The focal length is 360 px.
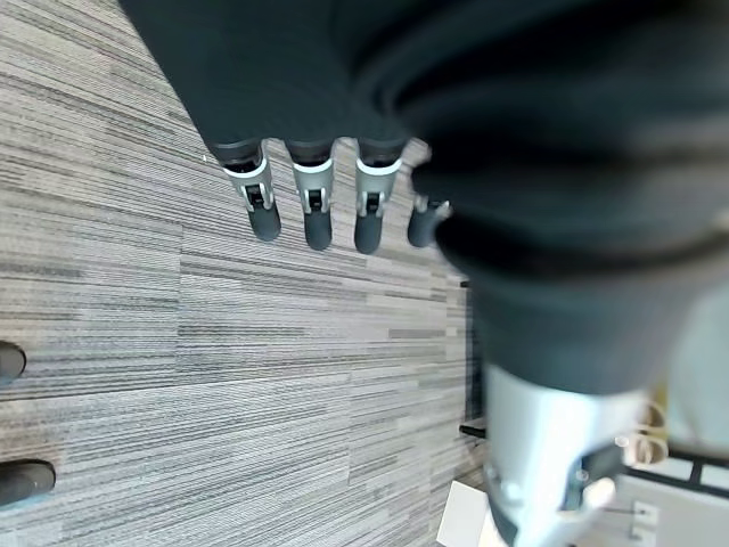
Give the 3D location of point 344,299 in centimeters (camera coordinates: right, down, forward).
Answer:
(-7.1, 1.2, 88.5)

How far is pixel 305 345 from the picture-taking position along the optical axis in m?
0.81

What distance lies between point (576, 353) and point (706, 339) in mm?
1323

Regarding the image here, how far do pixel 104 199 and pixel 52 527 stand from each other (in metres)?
0.48

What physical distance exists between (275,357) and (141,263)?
30.5 centimetres

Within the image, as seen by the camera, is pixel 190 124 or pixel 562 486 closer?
pixel 562 486

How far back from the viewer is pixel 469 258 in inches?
2.62

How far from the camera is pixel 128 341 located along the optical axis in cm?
56.1

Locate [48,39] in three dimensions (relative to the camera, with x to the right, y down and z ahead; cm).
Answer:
(-45.3, -35.7, 48.0)

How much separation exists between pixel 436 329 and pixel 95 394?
0.90 metres

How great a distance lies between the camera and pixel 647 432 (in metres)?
1.02

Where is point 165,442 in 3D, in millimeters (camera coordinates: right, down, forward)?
(-353, 252, 602)

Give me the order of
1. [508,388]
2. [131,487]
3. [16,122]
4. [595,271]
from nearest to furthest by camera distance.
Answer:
[595,271] → [508,388] → [16,122] → [131,487]

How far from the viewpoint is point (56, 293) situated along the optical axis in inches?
19.54

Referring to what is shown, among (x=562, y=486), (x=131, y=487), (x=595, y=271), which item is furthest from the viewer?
(x=131, y=487)

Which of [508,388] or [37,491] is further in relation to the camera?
[37,491]

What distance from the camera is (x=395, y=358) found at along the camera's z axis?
1.02 metres

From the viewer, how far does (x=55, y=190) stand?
0.49 metres

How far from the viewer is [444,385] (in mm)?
1206

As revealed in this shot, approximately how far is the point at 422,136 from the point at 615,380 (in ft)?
0.20

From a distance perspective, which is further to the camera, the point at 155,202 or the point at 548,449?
the point at 155,202

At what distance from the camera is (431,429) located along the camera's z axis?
1.15m

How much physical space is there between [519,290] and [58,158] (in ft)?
2.19
